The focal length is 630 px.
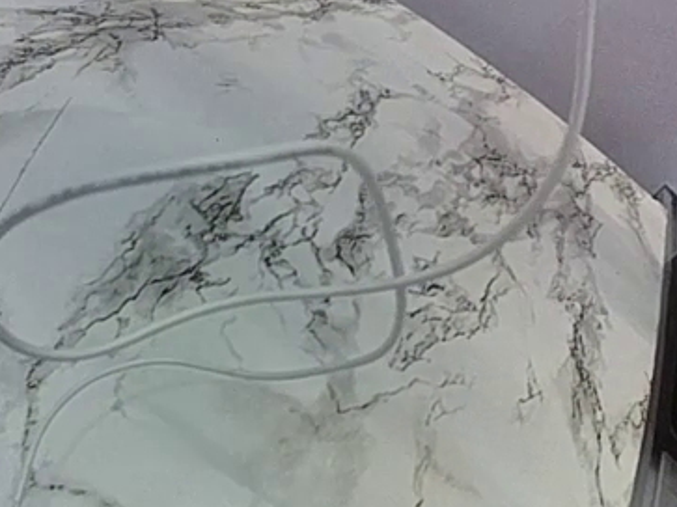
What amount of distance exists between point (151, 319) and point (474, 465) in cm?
12.2

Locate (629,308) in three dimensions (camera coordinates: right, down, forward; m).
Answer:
(0.167, 0.027, 0.335)

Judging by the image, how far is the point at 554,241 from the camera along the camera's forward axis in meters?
0.34

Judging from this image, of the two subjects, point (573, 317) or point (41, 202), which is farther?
point (573, 317)

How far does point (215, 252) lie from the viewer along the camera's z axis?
22.4cm

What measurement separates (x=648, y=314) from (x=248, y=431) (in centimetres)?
26.5

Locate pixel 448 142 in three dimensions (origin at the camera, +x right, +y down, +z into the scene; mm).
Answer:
(64, -64, 359)

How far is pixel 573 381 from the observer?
0.876 ft

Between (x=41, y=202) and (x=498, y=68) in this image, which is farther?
(x=498, y=68)

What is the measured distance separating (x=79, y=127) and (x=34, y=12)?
9.9 cm

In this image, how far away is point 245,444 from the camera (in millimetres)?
178

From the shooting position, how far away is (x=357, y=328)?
229 millimetres

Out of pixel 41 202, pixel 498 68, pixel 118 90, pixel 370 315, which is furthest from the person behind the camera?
pixel 498 68

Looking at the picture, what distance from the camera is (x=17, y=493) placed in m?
0.14

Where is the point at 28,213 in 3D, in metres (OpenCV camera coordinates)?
(-0.102, -0.015, 0.192)

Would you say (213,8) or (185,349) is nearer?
(185,349)

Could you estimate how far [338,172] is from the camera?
0.951 ft

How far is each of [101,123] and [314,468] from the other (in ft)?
0.53

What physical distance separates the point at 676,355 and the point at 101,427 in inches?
11.90

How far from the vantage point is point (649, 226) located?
1.395 ft

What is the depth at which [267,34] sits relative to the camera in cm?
35.7

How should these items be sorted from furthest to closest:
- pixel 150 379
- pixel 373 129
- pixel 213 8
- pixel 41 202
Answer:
pixel 213 8
pixel 373 129
pixel 41 202
pixel 150 379

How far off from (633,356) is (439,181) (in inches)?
5.41
